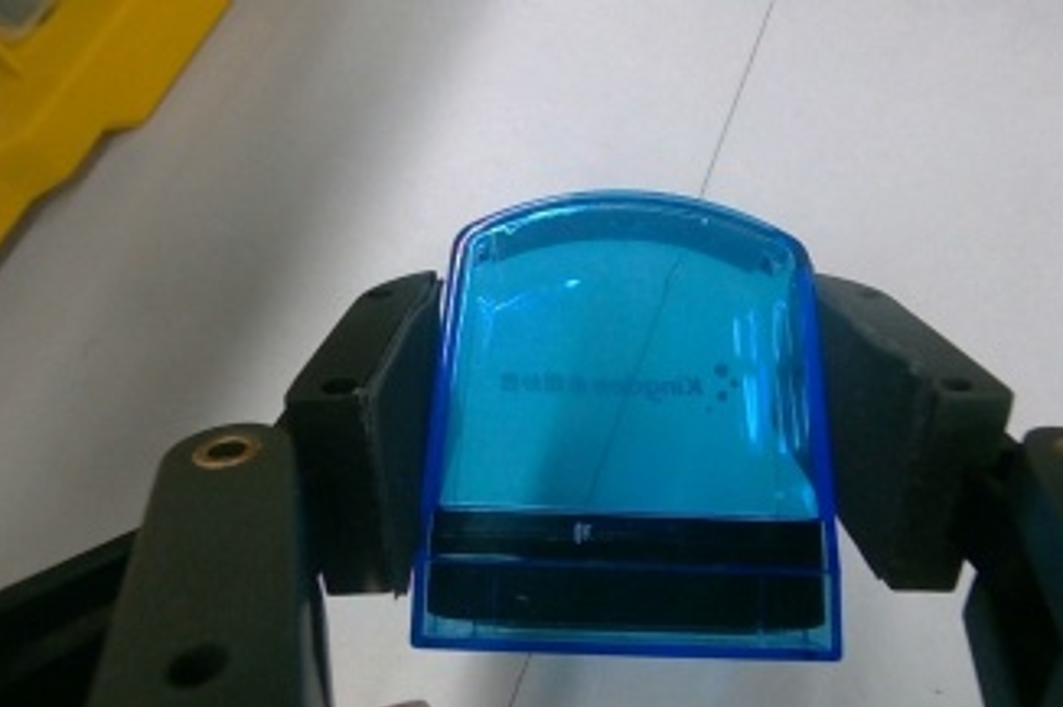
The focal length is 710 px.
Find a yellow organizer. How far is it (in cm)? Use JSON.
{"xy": [79, 73], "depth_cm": 16.3}
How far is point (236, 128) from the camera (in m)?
0.18
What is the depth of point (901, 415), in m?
0.08
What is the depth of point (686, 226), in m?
0.10
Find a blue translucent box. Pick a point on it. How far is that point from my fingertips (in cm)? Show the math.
Where the fingertips would meet: at (601, 360), depth ~ 10.8 cm
Blue translucent box: at (630, 500), depth ~ 9.1 cm
Forward = object depth - fingertip depth = 9.1 - 10.8 = -1.7 cm
Right of the fingertips ~ 0.3 cm
Down from the fingertips ~ 1.9 cm
Straight-line distance = sqrt(forward**2 + right**2 + down**2) = sqrt((-1.7)**2 + 0.3**2 + 1.9**2) = 2.6 cm
